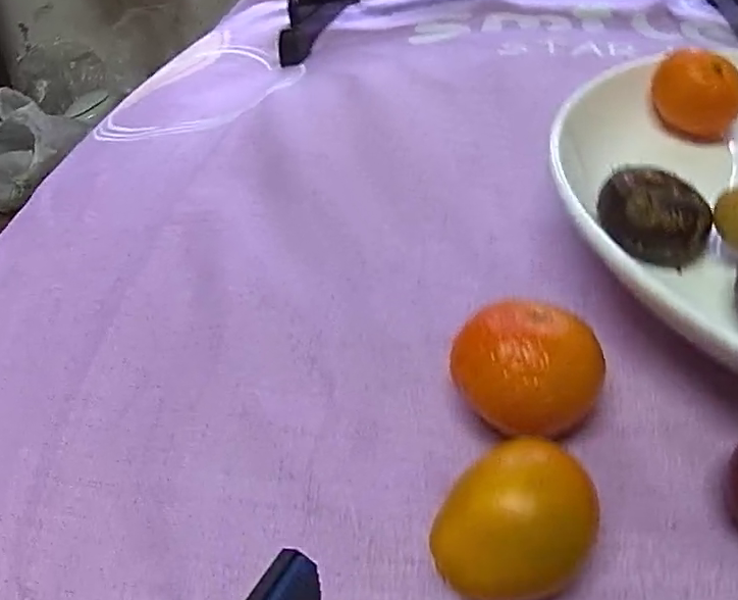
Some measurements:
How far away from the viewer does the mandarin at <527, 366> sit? The mandarin at <527, 366> sits about 15.8 centimetres away.
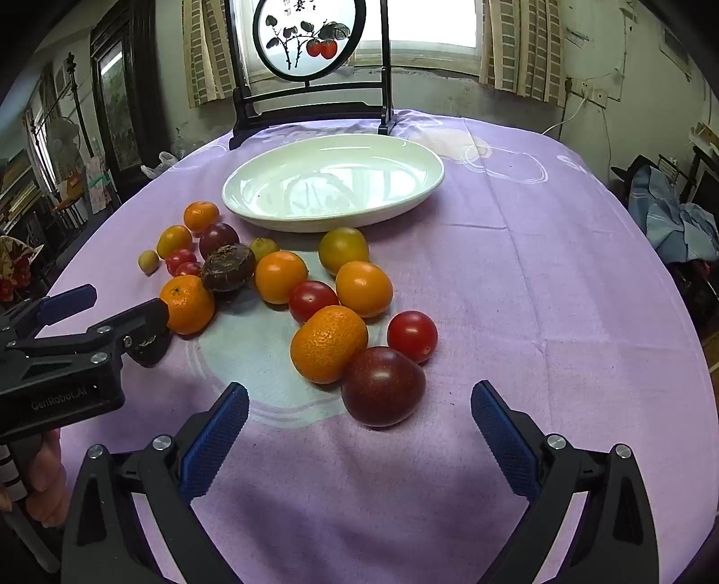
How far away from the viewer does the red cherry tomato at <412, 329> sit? The red cherry tomato at <412, 329> sits about 14.8 centimetres away.
